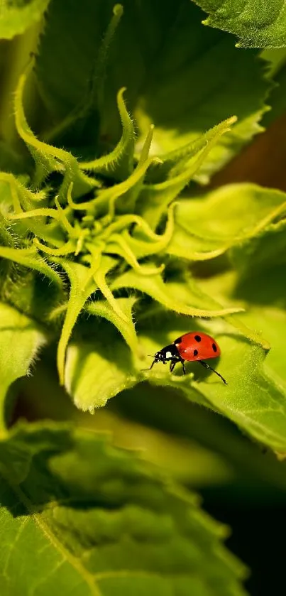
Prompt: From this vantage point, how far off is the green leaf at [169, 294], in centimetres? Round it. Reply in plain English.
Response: Its depth is about 16 cm.

